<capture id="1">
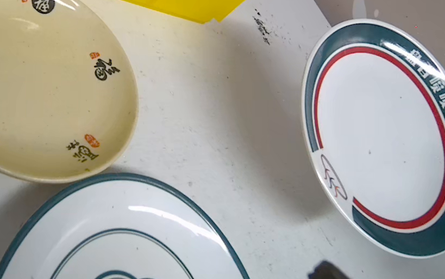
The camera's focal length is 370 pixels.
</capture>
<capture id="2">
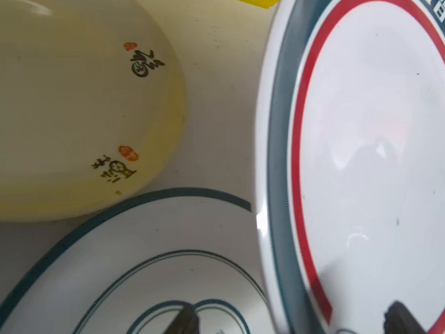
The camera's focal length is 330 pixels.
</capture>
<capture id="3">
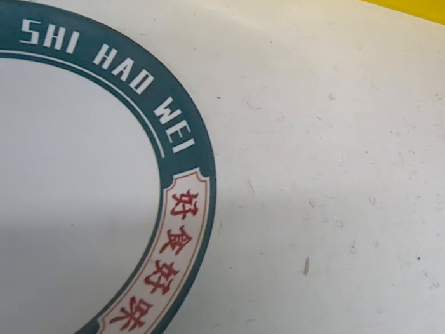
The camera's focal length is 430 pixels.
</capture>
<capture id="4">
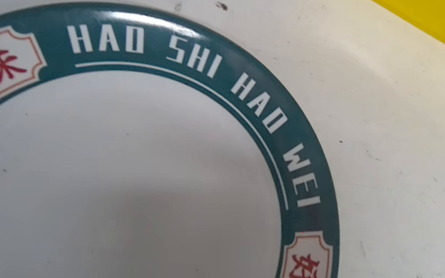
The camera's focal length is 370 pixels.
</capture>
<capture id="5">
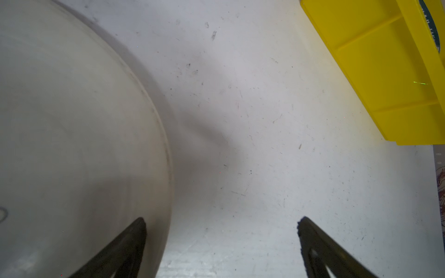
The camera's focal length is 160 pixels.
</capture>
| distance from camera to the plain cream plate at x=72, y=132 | 3.7 inches |
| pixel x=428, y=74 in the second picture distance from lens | 5.8 inches |
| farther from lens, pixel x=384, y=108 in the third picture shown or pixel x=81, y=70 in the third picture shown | pixel x=384, y=108 in the third picture shown |
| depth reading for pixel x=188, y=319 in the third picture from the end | 7.9 inches |
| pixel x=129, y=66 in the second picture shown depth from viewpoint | 8.9 inches |
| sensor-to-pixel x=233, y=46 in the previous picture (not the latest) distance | 7.2 inches |
